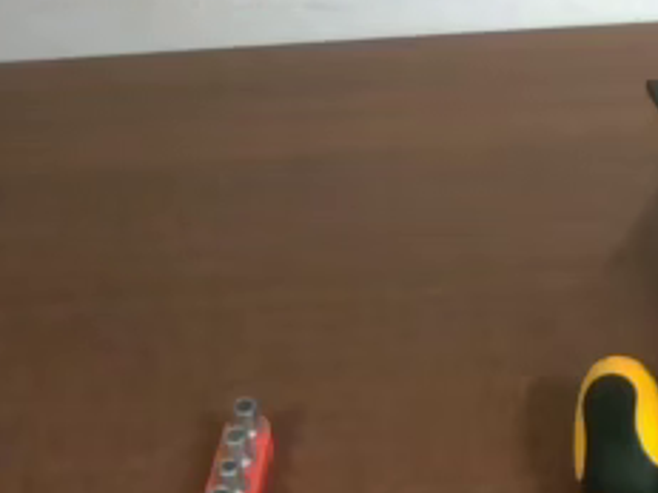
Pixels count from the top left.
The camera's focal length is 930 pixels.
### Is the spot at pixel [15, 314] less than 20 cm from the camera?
nope

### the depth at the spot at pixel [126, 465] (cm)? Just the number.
33.3

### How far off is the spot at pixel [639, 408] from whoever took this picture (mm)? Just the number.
289

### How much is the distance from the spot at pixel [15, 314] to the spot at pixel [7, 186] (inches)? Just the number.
4.4

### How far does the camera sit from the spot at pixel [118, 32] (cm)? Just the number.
61.3

